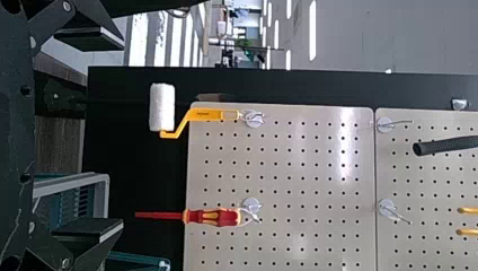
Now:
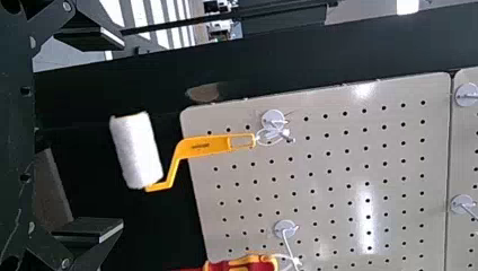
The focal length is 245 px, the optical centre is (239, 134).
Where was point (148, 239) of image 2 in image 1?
[137, 209]
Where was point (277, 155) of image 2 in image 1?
[253, 145]
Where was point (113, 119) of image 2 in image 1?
[153, 84]
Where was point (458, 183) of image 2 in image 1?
[382, 189]
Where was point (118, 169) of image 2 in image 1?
[131, 144]
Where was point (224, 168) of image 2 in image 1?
[213, 148]
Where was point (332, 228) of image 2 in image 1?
[287, 212]
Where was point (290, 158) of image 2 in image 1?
[262, 149]
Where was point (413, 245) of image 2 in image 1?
[350, 238]
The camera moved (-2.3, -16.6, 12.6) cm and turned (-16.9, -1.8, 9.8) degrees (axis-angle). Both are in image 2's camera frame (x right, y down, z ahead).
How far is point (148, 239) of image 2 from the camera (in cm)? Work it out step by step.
Match in image 1: (137, 209)
Lens distortion: small
Corrected for the turn = (137, 209) rotated by (16.9, 1.8, -9.8) degrees = (158, 149)
Disparity in y = 149 - 239 = -90 px
Pixels from centre = 149 - 134 = 15 px
Depth = (focal length * move down - pixels from centre * move ahead) / disparity = (245 * (-16.6) - 15 * 12.6) / (-90) = (-4067 - 189) / (-90) = -4256 / (-90) = 47.3 cm
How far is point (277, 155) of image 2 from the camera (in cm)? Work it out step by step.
Match in image 1: (253, 145)
Lens distortion: small
Corrected for the turn = (253, 145) rotated by (16.9, 1.8, -9.8) degrees = (257, 68)
Disparity in y = 68 - 155 = -87 px
Pixels from centre = 68 - 134 = -66 px
Depth = (focal length * move down - pixels from centre * move ahead) / disparity = (245 * (-16.6) - (-66) * 12.6) / (-87) = (-4067 - (-831.6)) / (-87) = -3235.4 / (-87) = 37.2 cm
